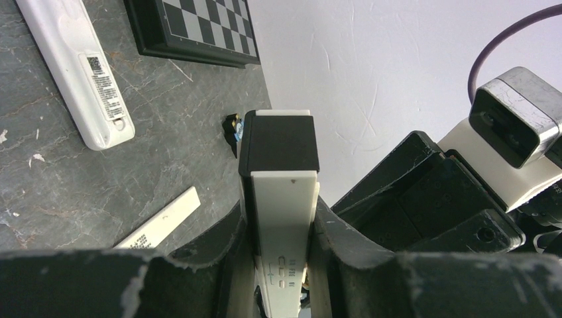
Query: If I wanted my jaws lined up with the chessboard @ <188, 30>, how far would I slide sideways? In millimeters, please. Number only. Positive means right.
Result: -117
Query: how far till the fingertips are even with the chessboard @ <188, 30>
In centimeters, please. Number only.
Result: 27.1
